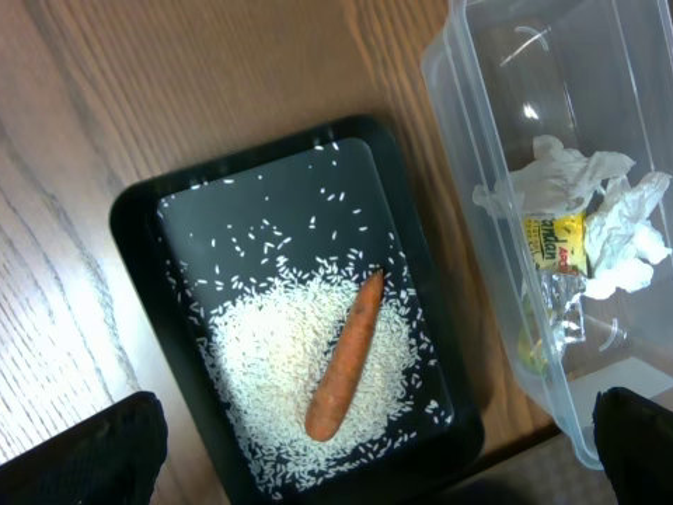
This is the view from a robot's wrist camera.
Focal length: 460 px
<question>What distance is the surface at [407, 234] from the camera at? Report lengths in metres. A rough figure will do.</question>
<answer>Looks like 0.34 metres.</answer>
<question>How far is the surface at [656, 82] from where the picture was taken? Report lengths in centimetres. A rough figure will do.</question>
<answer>The depth is 27 centimetres.</answer>
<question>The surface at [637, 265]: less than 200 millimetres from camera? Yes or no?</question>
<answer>No</answer>
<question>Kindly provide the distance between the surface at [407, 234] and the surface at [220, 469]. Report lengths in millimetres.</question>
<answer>Somewhere around 217 millimetres.</answer>
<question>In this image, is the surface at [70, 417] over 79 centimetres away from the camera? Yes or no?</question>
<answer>No</answer>
